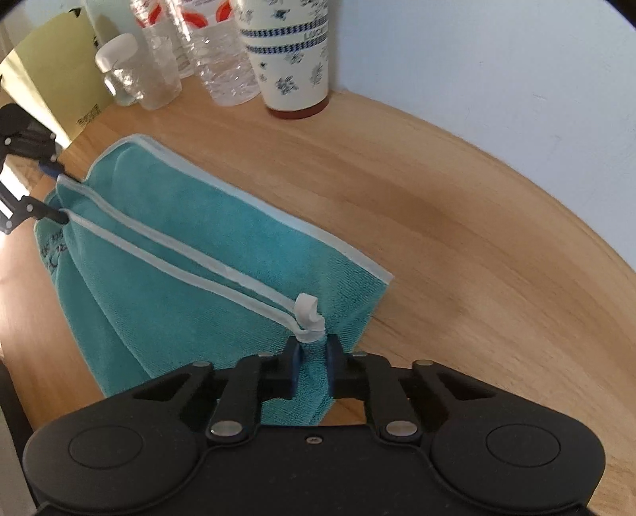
* **range to pixel (260,320) (inches):** 6.3
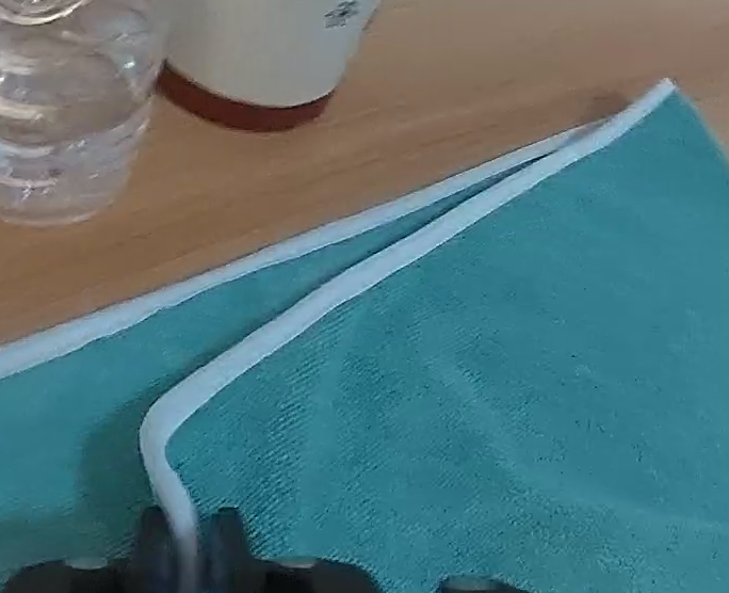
* **range to pixel (593,246) (inches):** 10.6
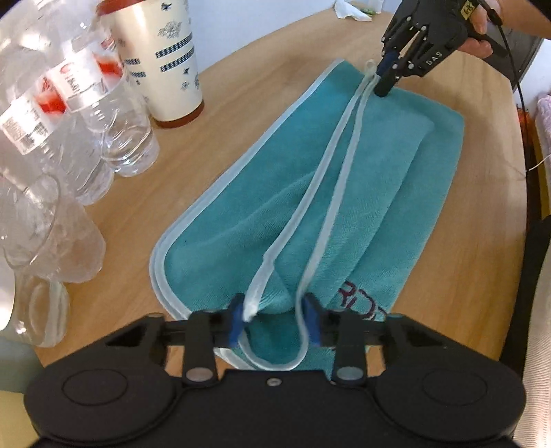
* **range to pixel (312,190) (inches):** 8.3
